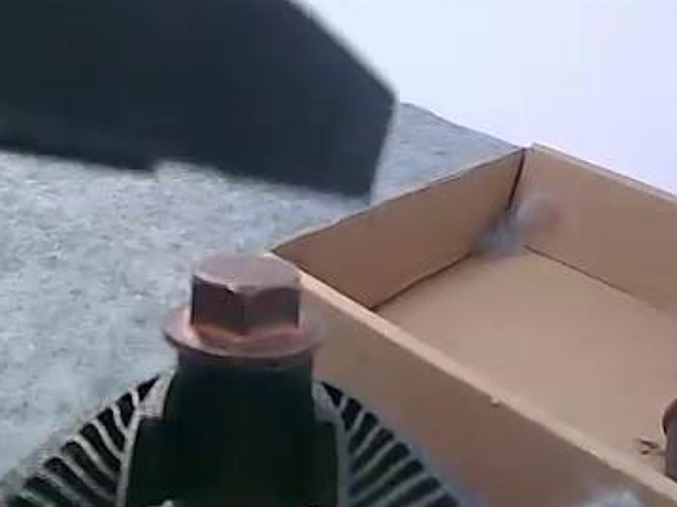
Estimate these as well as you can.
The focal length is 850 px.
Question: Depth reading at the copper hex-head bolt at 244,310?
[1] 9.0 inches
[2] 1.0 inches
[3] 4.4 inches
[4] 2.1 inches
Answer: [3]

Question: Depth reading at pixel 478,415?
[1] 7.5 inches
[2] 15.6 inches
[3] 3.6 inches
Answer: [1]

Question: Depth reading at pixel 74,368?
[1] 13.4 inches
[2] 9.4 inches
Answer: [2]

Question: Depth reading at the black cylindrical sleeve at 236,487?
[1] 6.6 inches
[2] 2.3 inches
[3] 4.6 inches
[4] 3.2 inches
Answer: [3]

Question: Depth reading at pixel 587,65?
[1] 25.0 inches
[2] 37.2 inches
[3] 55.4 inches
[4] 16.7 inches
Answer: [4]

